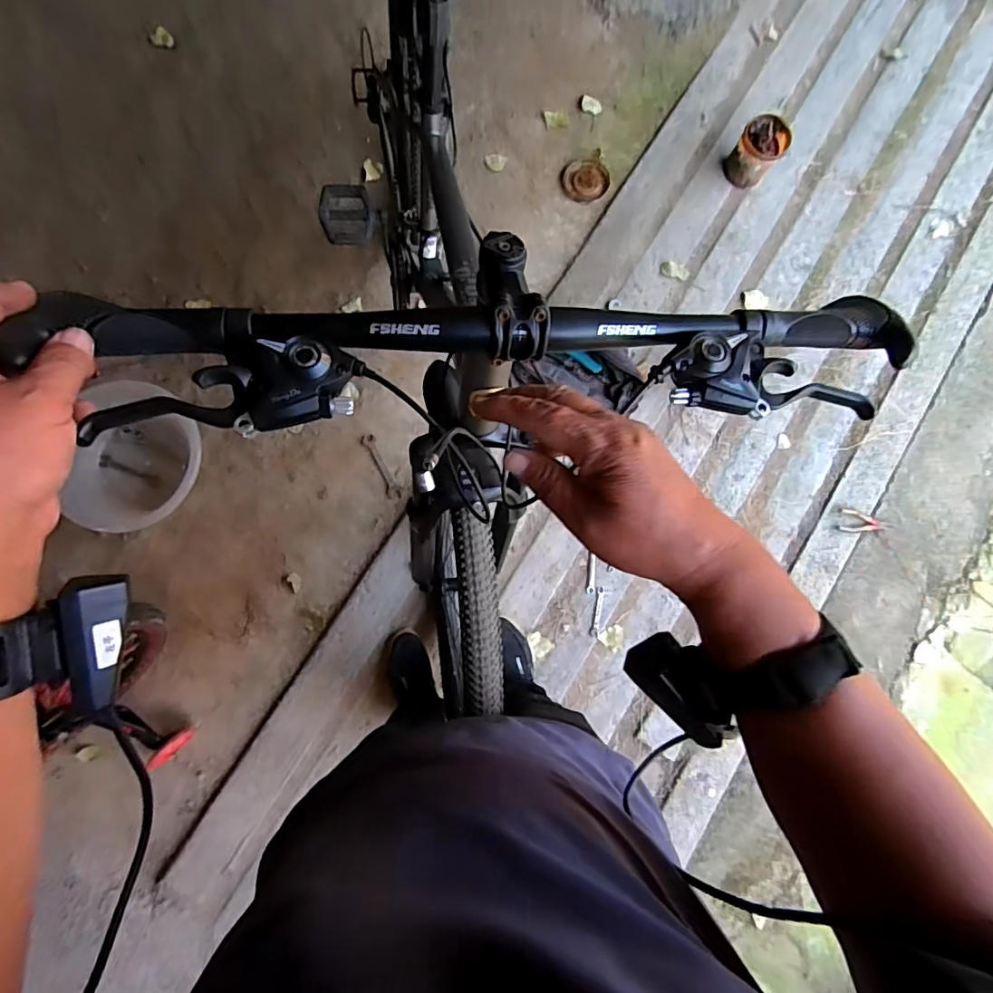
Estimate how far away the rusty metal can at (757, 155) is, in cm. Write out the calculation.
Endpoints: (784, 120), (726, 179)
True span ~ 21.9 cm
Span in the image = sqrt((784 - 726)**2 + (179 - 120)**2) = 83 px
Focal length ~ 520 px
Distance = focal length * true span / span in the image = 520 * 21.9 / 83 = 137.2 cm
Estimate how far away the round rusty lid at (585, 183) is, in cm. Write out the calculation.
Endpoints: (559, 181), (610, 181)
True span ~ 13.9 cm
Span in the image = 610 - 559 = 51 px
Distance = focal length * true span / span in the image = 520 * 13.9 / 51 = 141.7 cm
